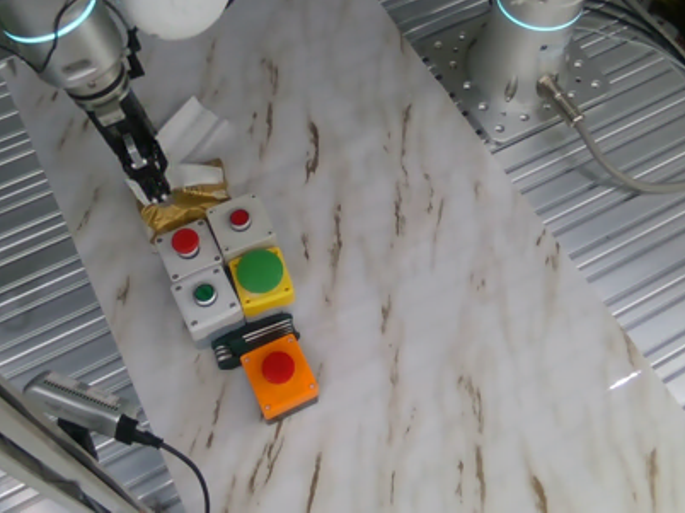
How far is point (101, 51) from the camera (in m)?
0.81
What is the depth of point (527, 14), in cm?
107.3
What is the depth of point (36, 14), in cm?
73.7
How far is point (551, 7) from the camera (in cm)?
105.3
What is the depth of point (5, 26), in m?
0.76
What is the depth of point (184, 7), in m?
0.68
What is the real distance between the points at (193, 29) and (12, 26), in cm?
18.8
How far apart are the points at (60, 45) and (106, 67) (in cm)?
5.8
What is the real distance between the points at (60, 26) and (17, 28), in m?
0.04
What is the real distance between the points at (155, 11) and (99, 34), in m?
0.16
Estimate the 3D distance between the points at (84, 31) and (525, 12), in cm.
59.2
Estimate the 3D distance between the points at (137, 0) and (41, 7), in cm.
13.3
